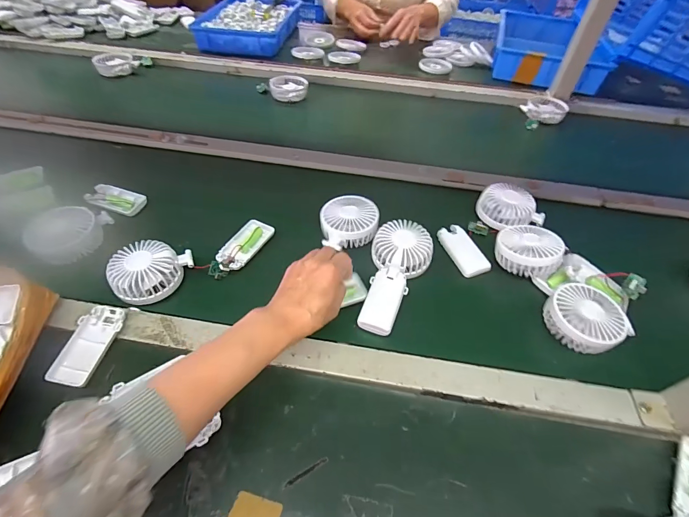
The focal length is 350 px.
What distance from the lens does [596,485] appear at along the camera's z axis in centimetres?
36.1

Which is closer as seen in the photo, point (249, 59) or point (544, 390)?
point (544, 390)

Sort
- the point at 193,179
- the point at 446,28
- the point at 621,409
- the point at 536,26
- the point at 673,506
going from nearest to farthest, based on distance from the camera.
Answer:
the point at 673,506 < the point at 621,409 < the point at 193,179 < the point at 536,26 < the point at 446,28

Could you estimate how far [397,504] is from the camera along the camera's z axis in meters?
0.342

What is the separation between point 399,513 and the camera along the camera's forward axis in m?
0.337

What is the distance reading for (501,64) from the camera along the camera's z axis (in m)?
0.935

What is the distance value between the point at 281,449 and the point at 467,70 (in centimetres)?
107.5

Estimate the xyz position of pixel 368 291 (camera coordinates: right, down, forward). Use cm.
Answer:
(3.3, 4.5, 48.1)

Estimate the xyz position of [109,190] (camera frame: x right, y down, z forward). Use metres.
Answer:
(-0.392, -0.113, 0.590)

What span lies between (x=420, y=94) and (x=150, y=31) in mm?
823

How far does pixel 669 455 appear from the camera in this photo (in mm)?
383

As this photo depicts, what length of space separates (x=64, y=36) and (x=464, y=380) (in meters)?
1.338

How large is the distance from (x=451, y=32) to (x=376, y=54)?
168.3cm

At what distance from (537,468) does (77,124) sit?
3.096 feet

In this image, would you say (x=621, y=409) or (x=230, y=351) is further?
(x=621, y=409)

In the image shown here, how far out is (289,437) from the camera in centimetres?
37.6

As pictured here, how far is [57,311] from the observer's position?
44.8cm

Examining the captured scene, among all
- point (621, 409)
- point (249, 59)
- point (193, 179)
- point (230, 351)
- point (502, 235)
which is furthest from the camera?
point (249, 59)

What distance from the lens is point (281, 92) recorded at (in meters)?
0.849

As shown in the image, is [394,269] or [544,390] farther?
[394,269]

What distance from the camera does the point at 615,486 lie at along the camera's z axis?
0.362 m

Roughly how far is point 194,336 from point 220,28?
0.933 metres

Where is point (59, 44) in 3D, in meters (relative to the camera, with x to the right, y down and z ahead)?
(-0.792, -0.596, 0.985)
